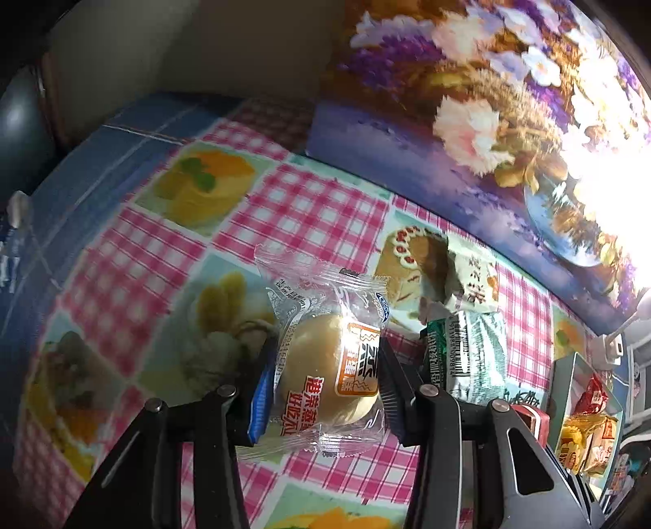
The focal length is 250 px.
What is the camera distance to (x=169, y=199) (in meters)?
0.204

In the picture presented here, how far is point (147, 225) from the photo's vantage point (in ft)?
0.616

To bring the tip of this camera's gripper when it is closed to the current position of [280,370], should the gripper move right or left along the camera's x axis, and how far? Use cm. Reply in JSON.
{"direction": "left", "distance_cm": 1.8}

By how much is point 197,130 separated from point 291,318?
12.22 inches

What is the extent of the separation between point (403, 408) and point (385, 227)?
180mm

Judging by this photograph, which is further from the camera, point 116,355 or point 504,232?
point 504,232

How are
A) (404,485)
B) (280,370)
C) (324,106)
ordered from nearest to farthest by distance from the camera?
(280,370)
(404,485)
(324,106)

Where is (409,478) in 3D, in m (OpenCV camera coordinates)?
(0.061, 0.143, 0.130)

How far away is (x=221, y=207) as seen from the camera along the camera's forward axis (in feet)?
0.680

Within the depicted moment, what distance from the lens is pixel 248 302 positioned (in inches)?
6.82

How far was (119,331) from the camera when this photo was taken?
14.3 cm

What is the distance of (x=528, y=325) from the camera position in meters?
0.203

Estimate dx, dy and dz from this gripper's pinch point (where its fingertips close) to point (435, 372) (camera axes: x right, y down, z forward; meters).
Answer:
(0.067, 0.021, 0.001)

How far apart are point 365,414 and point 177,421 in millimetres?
79

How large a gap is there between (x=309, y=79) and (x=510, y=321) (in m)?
0.400

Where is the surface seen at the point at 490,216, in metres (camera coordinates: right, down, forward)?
(0.178, -0.068, 0.220)

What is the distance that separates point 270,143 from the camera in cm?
26.1

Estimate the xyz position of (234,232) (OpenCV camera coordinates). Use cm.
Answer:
(-7.5, -3.9, 19.7)

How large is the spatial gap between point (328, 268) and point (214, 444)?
0.301 feet

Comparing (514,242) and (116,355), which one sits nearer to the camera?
(116,355)

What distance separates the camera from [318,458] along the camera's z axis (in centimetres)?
13.2

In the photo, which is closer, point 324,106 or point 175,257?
point 175,257

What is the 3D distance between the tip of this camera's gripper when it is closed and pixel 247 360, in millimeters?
60

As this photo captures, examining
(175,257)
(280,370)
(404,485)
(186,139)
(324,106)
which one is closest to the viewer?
(280,370)

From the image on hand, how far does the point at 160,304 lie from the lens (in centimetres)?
16.0

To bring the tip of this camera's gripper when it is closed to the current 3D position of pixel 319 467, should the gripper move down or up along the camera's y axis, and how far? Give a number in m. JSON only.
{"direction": "down", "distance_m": 0.087}

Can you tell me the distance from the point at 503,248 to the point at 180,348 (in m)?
0.330
